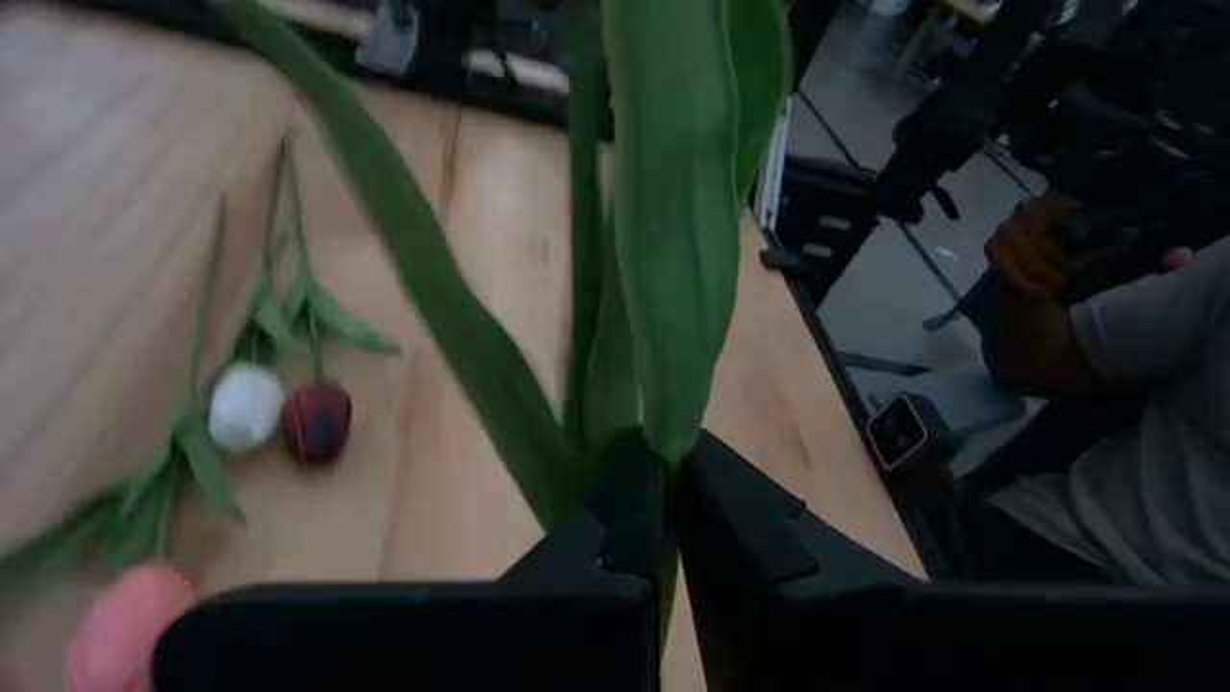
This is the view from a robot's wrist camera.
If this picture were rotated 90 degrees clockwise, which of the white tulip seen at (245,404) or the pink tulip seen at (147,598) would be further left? the pink tulip
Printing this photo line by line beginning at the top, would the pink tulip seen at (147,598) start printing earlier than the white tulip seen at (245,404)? no
